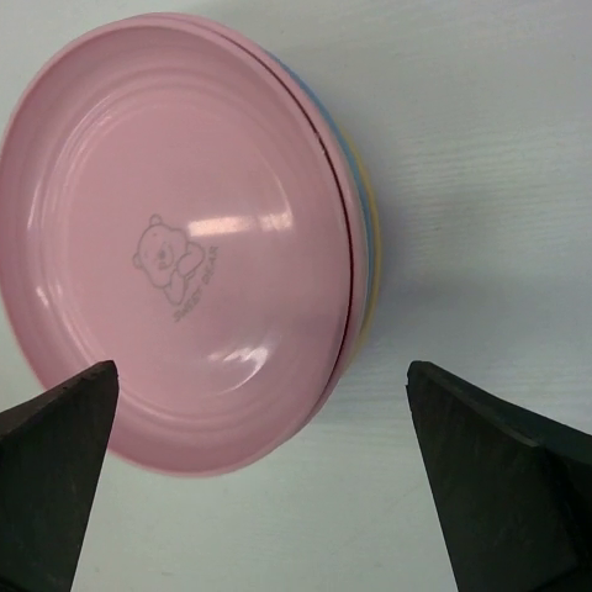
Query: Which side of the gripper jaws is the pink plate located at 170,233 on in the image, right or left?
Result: Left.
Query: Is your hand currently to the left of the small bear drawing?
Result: No.
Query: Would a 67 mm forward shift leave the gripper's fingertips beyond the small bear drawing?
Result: No.
